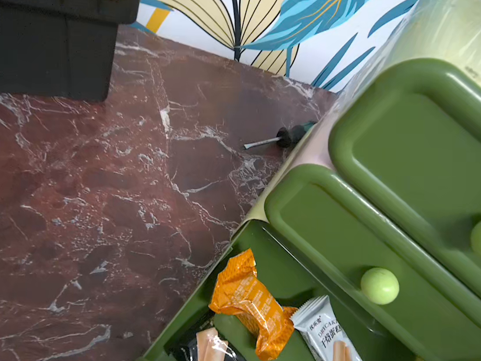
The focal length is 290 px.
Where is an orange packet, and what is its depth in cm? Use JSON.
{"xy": [241, 297], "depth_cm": 26.1}
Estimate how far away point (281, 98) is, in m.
0.50
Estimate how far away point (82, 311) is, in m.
0.24
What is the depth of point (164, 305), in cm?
26.4
